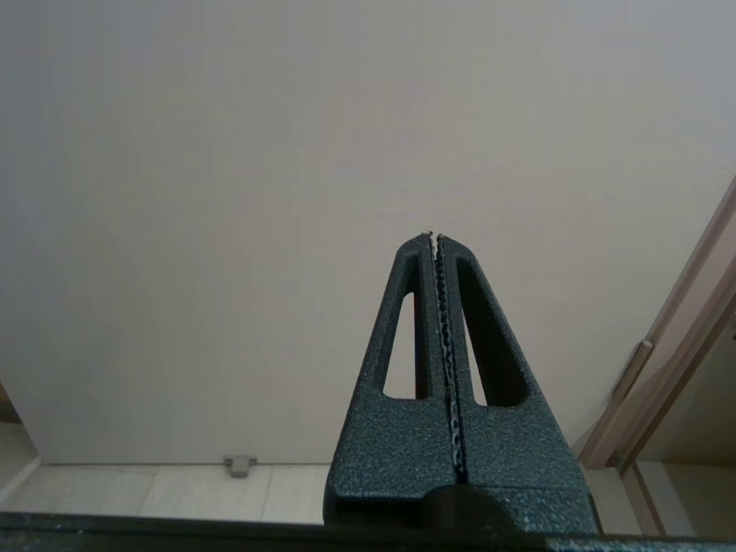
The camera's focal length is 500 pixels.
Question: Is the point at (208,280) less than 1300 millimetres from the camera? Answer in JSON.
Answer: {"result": true}

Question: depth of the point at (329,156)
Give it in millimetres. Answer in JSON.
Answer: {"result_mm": 525}

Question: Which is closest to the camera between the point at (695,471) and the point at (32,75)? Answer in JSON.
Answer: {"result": "point at (32,75)"}

